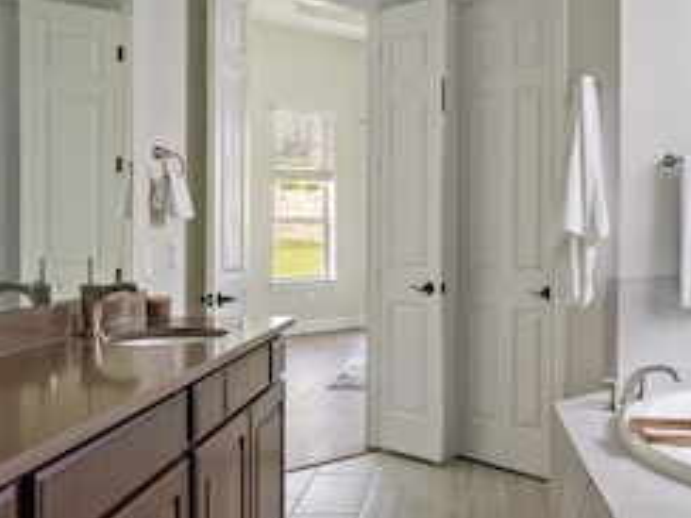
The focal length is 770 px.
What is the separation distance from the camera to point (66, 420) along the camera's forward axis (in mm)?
1328

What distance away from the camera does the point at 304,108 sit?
26.0 ft

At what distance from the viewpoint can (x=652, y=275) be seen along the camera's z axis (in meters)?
3.07

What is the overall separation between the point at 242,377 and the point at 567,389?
5.47 ft

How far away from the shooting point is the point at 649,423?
240cm

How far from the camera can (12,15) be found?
7.02ft

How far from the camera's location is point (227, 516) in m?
2.10

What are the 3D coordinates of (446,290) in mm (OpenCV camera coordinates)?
(507, 149, 3721)

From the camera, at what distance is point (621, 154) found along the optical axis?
3061 mm

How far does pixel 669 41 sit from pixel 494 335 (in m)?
1.57

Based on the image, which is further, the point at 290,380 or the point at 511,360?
the point at 290,380

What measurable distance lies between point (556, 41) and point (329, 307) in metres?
5.12

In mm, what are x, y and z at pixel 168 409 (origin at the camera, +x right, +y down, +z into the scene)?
(-351, 310, 1702)

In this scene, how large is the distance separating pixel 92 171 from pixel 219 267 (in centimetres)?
94

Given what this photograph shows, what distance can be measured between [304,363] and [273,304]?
4.67 ft

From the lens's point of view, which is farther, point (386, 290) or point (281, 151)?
point (281, 151)

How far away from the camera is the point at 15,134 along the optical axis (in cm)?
217

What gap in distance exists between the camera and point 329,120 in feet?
26.4

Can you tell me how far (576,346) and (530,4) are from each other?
1600mm

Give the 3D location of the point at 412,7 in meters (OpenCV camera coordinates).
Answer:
(0.35, -1.24, 3.75)

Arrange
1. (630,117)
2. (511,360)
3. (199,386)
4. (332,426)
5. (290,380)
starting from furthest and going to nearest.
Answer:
1. (290,380)
2. (332,426)
3. (511,360)
4. (630,117)
5. (199,386)

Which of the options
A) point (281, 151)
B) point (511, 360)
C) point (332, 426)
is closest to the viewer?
point (511, 360)

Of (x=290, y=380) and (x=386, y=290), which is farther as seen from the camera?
(x=290, y=380)
